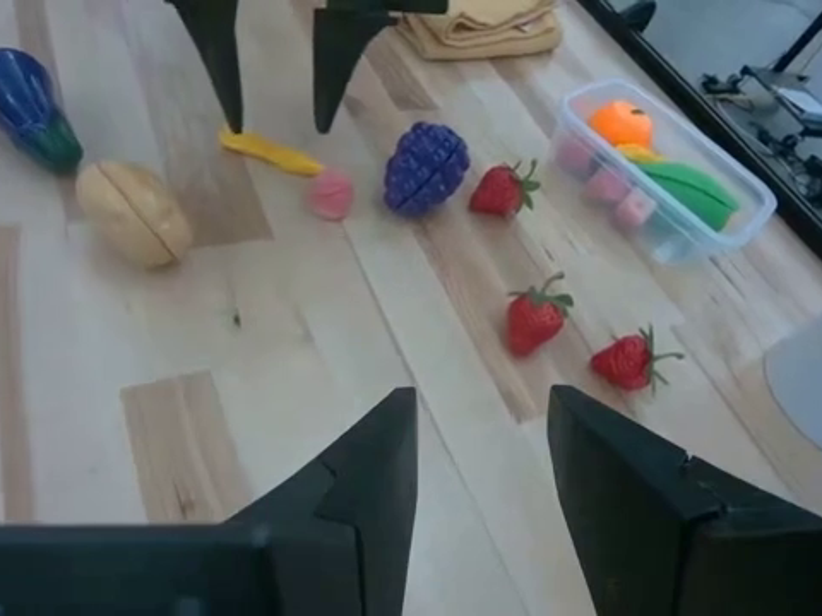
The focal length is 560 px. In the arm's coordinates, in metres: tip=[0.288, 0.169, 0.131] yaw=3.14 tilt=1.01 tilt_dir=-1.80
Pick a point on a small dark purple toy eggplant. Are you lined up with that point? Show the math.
Small dark purple toy eggplant: at (12, 84)
Where the gripper would land if it went straight down: (328, 560)
Gap right in the picture ≈ -0.189 m
Gap up in the picture ≈ 0.210 m
Picture right, in the arm's axes = (cos(yaw), sin(yaw)) = (cos(3.14), sin(3.14)) = (-1.000, 0.002)
Picture up, in the arm's axes = (-sin(yaw), cos(yaw)) = (-0.002, -1.000)
Move = gap right × picture right + gap up × picture up = -0.189 × (-1.000, 0.002) + 0.210 × (-0.002, -1.000) = (0.189, -0.210) m
New position = tip + move = (0.288, 0.169) + (0.189, -0.210) = (0.477, -0.041) m
Length of the move = √(0.189² + (-0.210)²) = 0.283 m
Lined up (within 0.02 m)? 0.283 ≥ 0.02, so no
